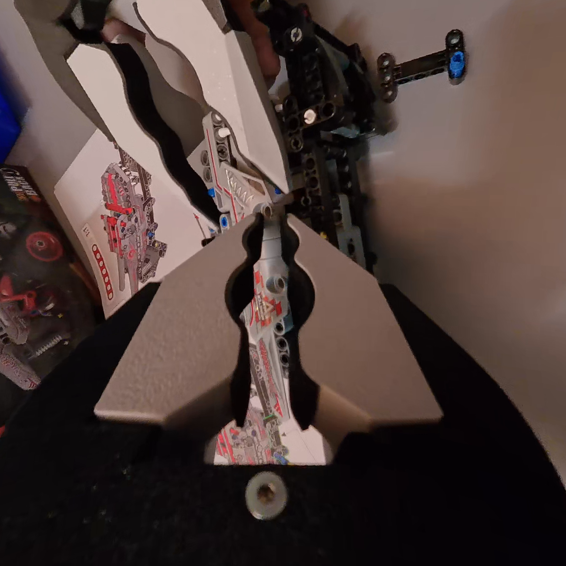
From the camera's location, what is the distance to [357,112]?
0.549 ft

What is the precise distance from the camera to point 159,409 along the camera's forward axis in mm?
66

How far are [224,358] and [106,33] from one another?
17.2cm

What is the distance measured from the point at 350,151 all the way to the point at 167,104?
9.8 cm

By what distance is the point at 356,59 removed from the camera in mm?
169

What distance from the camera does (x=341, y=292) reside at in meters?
0.095

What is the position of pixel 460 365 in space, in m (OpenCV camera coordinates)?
(0.037, 0.017, 0.077)

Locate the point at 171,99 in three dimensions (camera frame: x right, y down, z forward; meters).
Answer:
(-0.059, -0.098, 0.175)

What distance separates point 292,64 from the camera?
14.7 cm

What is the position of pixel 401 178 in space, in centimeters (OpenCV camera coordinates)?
(6.4, -5.8, 18.9)

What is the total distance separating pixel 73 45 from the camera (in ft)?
0.469

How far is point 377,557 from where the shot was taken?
0.157ft

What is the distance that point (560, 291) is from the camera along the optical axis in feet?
0.556

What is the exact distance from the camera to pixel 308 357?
77 mm

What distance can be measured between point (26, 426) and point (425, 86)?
0.209 meters

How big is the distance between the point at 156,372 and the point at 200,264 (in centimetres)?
3.9

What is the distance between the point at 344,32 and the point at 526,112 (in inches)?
4.08

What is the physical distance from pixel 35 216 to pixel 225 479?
335 millimetres
